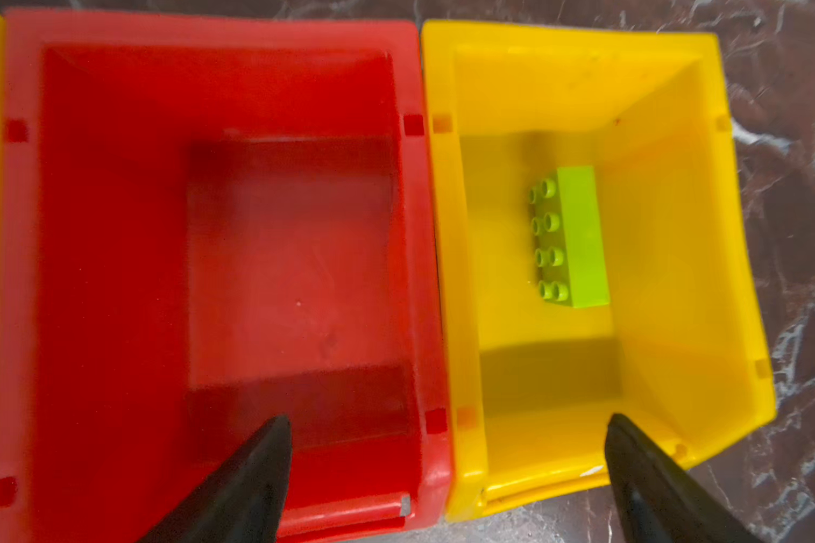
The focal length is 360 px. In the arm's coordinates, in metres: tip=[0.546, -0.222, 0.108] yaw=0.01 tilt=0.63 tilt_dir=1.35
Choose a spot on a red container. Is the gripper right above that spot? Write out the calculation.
Red container: pixel (218, 277)
Where the gripper would land: (434, 417)
Error right in the image ≈ -0.095 m
Error up in the image ≈ 0.042 m
Image right, in the arm's axes = (cos(yaw), sin(yaw)) = (cos(0.01), sin(0.01)) = (1.000, 0.010)
Image up, in the arm's axes = (-sin(yaw), cos(yaw)) = (-0.010, 1.000)
Move = error right · image right + error up · image up = -0.095 · (1.000, 0.010) + 0.042 · (-0.010, 1.000) = (-0.095, 0.041) m
Target = tip + move = (0.546, -0.222) + (-0.095, 0.041) = (0.451, -0.181) m
Length of the move = √((-0.095)² + 0.041²) = 0.103 m
Lined up (within 0.02 m)? 0.103 ≥ 0.02, so no
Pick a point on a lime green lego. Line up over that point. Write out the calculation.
Lime green lego: pixel (562, 198)
Where the gripper would land: (434, 417)
Error right in the image ≈ 0.069 m
Error up in the image ≈ 0.077 m
Image right, in the arm's axes = (cos(yaw), sin(yaw)) = (cos(0.01), sin(0.01)) = (1.000, 0.010)
Image up, in the arm's axes = (-sin(yaw), cos(yaw)) = (-0.010, 1.000)
Move = error right · image right + error up · image up = 0.069 · (1.000, 0.010) + 0.077 · (-0.010, 1.000) = (0.068, 0.078) m
Target = tip + move = (0.546, -0.222) + (0.068, 0.078) = (0.614, -0.144) m
Length of the move = √(0.068² + 0.078²) = 0.103 m
Lined up before the move (within 0.02 m)? 0.103 ≥ 0.02, so no
